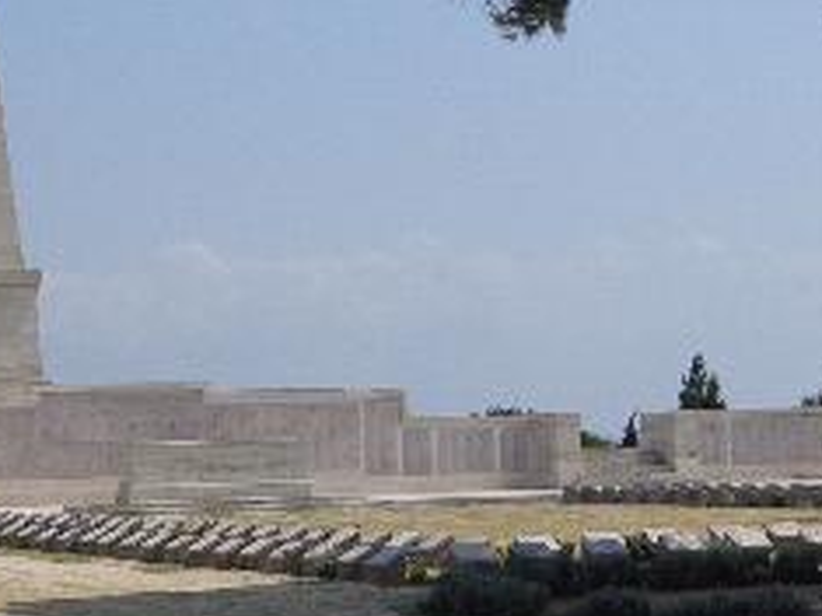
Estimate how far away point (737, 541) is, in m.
16.547
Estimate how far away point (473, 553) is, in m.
15.164
